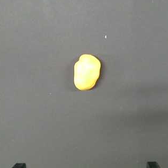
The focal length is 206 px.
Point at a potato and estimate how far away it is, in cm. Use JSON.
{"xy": [87, 72], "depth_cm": 49.9}
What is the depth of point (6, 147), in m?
0.615
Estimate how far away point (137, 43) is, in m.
0.522
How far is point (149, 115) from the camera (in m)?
0.573
